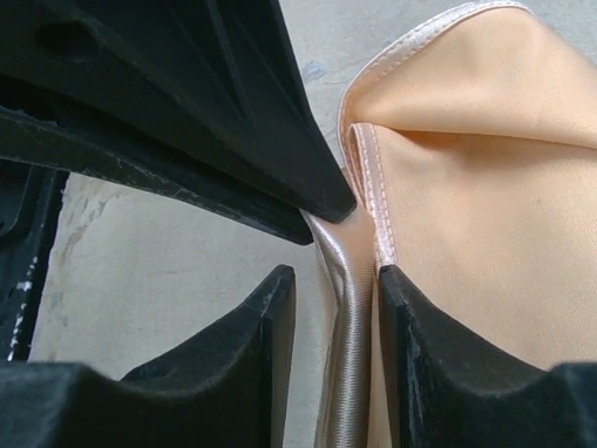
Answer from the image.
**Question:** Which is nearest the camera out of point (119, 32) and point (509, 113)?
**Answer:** Of point (119, 32) and point (509, 113), nearest the camera position is point (119, 32).

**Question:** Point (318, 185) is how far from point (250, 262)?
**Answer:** The distance of point (250, 262) from point (318, 185) is about 0.090 m.

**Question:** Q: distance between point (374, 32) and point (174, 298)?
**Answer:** Point (374, 32) and point (174, 298) sit about 0.156 m from each other.

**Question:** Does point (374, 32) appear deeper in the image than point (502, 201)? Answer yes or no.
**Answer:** yes

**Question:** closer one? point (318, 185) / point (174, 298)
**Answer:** Depth-wise, of point (318, 185) and point (174, 298), the nearer is point (318, 185).

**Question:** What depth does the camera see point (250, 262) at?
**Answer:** The estimated depth of point (250, 262) from the camera is 0.213 m.

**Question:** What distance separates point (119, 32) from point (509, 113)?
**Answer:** Between point (119, 32) and point (509, 113), the distance is 0.107 m.

